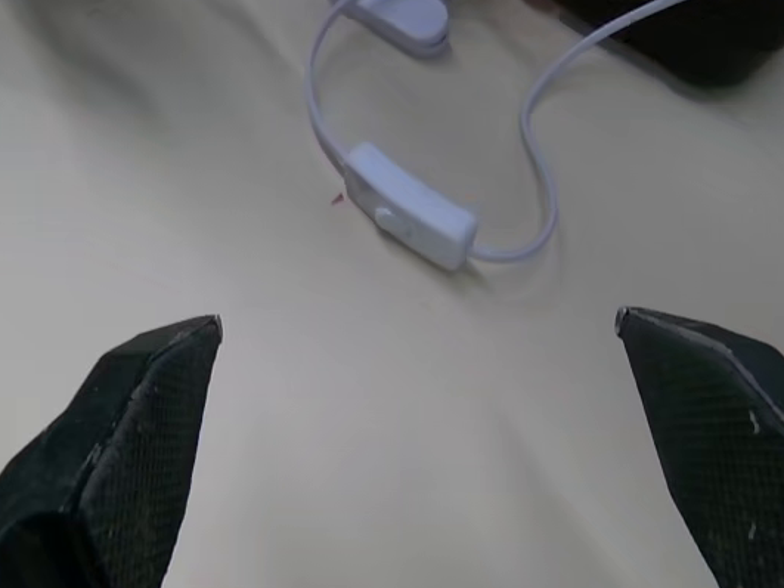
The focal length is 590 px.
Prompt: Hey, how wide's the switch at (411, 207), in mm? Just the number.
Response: 24

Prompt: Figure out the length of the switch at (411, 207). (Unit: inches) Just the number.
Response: 2.4

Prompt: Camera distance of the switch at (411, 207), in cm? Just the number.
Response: 22.8

